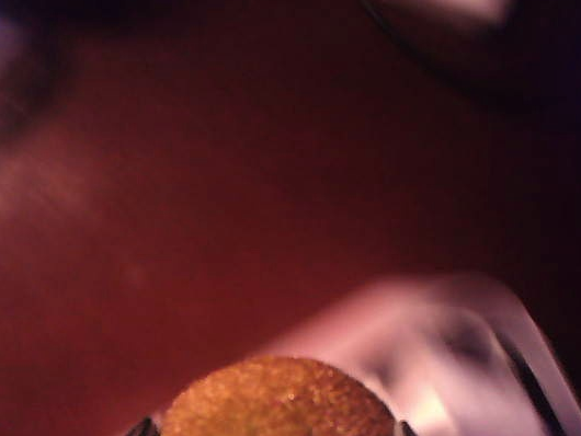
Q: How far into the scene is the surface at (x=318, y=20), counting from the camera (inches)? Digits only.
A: 11.8
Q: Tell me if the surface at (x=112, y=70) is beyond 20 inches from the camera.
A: no
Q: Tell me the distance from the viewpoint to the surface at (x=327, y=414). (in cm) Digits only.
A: 9.4
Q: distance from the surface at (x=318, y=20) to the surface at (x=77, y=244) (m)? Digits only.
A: 0.185
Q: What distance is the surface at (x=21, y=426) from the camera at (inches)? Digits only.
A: 9.7
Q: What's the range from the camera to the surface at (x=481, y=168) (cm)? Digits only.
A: 31.2
